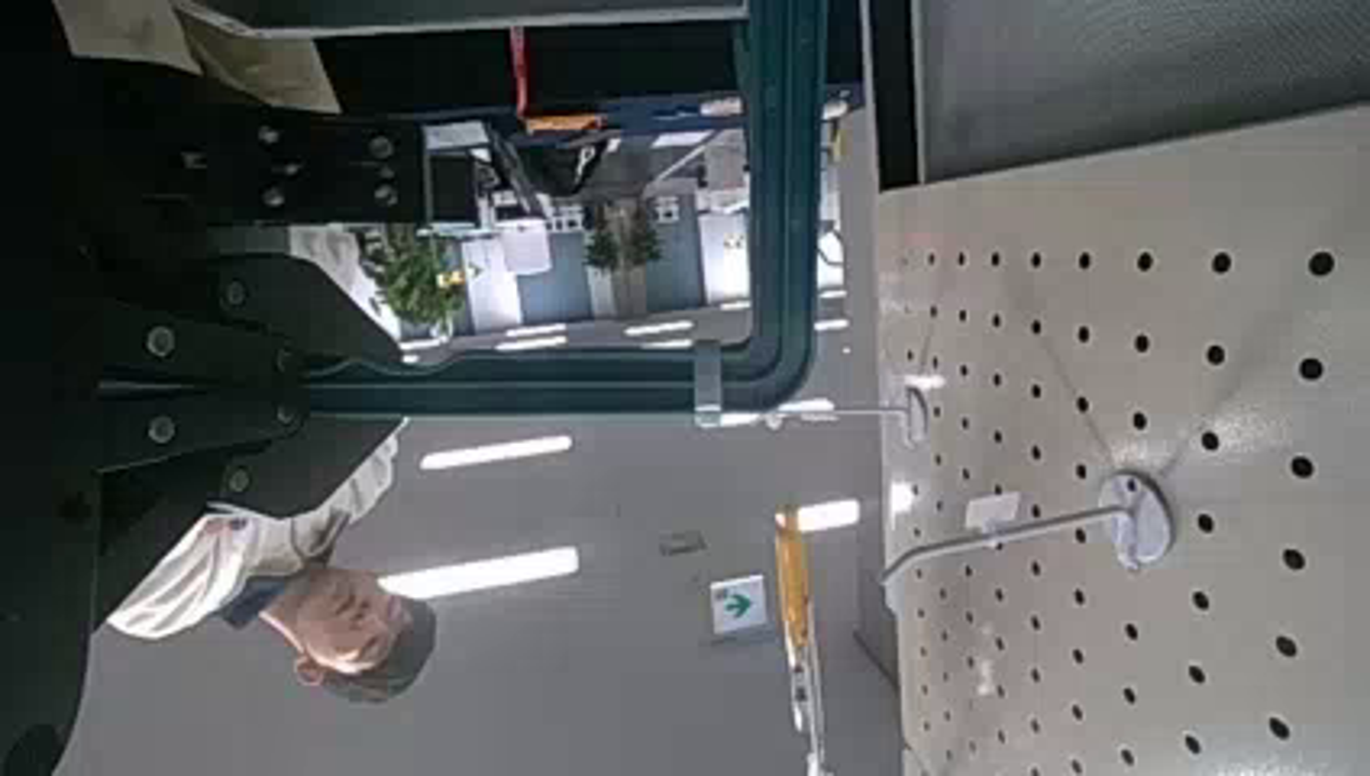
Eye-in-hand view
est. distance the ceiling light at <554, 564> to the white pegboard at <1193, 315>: 3453 millimeters
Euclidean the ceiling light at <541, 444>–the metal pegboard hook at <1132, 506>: 4093 millimeters
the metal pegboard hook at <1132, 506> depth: 261 millimeters
